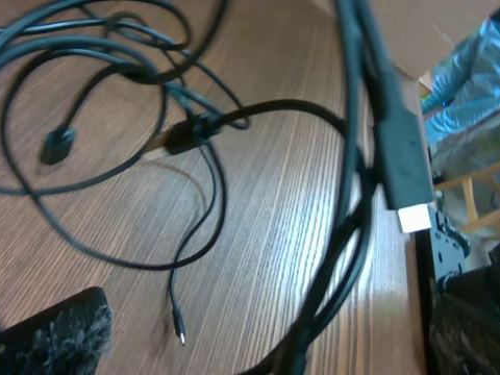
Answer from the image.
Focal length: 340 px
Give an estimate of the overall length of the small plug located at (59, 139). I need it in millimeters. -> 32
